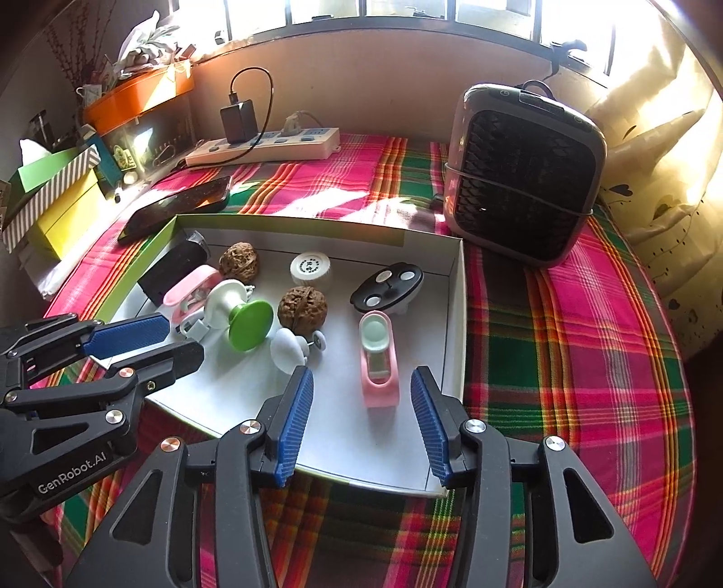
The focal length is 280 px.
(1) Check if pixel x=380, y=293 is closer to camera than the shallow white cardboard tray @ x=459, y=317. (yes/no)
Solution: No.
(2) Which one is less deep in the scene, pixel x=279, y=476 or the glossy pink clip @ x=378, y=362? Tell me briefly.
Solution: That would be pixel x=279, y=476.
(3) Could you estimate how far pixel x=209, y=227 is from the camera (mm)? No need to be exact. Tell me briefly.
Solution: Estimated at 204 mm.
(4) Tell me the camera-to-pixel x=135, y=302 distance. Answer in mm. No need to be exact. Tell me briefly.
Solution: Approximately 172 mm.
